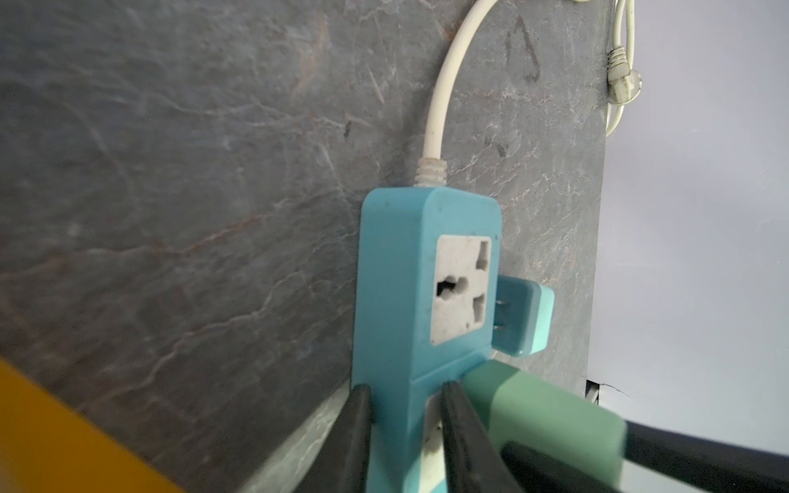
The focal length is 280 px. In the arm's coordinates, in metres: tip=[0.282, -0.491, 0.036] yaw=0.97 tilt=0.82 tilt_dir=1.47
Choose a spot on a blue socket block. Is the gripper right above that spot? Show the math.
Blue socket block: pixel (404, 367)
Going straight down, the gripper lands at: (396, 402)
Offset right in the picture ≈ -0.004 m
Offset up in the picture ≈ 0.016 m
Picture right, in the arm's axes = (cos(yaw), sin(yaw)) = (cos(0.97), sin(0.97)) = (0.565, 0.825)
Picture up, in the arm's axes = (-sin(yaw), cos(yaw)) = (-0.825, 0.565)
Move = offset right * picture right + offset up * picture up = -0.004 * (0.565, 0.825) + 0.016 * (-0.825, 0.565) = (-0.015, 0.006) m
Target = tip + move = (0.282, -0.491) + (-0.015, 0.006) = (0.267, -0.485) m
Distance to move = sqrt((-0.015)^2 + 0.006^2) = 0.016 m
Lined up (within 0.02 m)? 0.016 < 0.02, so yes
